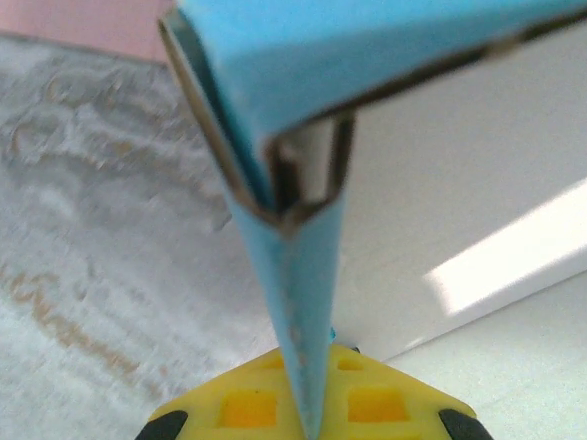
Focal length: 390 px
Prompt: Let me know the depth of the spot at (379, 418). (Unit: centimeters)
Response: 7.1 cm

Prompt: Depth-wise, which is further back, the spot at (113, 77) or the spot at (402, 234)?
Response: the spot at (113, 77)

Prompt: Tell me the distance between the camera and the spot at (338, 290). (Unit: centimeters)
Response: 14.4 cm

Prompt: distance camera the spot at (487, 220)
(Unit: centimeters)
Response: 14.5 cm

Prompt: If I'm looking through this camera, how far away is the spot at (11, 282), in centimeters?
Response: 16.6 cm

